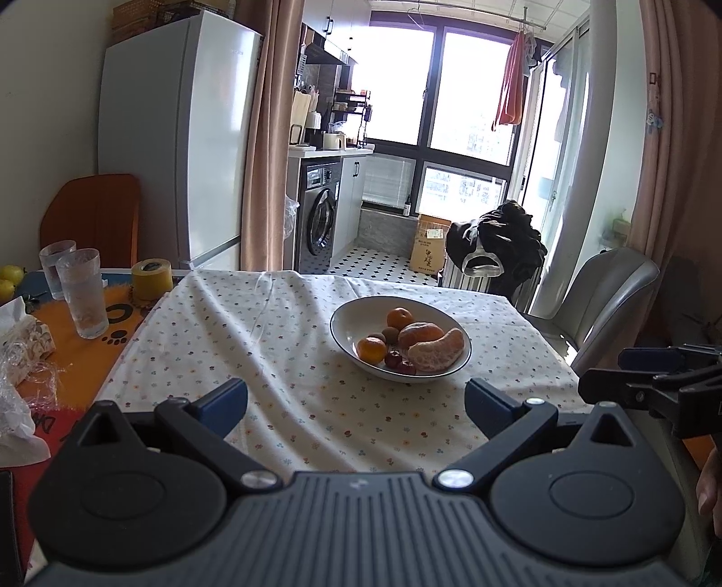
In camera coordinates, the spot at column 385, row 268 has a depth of 274.0 cm.
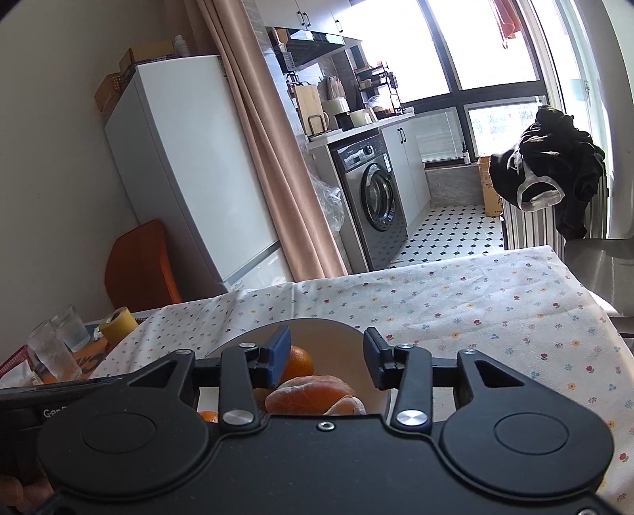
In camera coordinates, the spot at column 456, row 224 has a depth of 216.1 cm.
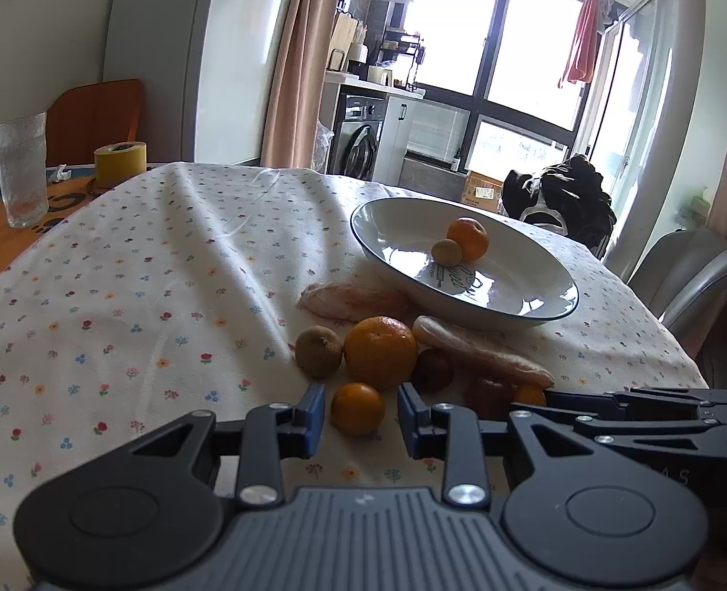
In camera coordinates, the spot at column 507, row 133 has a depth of 243.5 cm.
